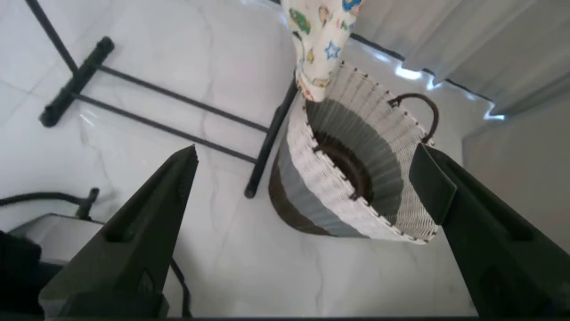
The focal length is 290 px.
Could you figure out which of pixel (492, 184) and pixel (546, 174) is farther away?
Pixel (492, 184).
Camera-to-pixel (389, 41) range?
4.6 feet.
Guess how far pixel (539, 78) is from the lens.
4.3 feet.
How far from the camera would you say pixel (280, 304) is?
3.1 feet.
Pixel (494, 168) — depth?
4.0 feet.
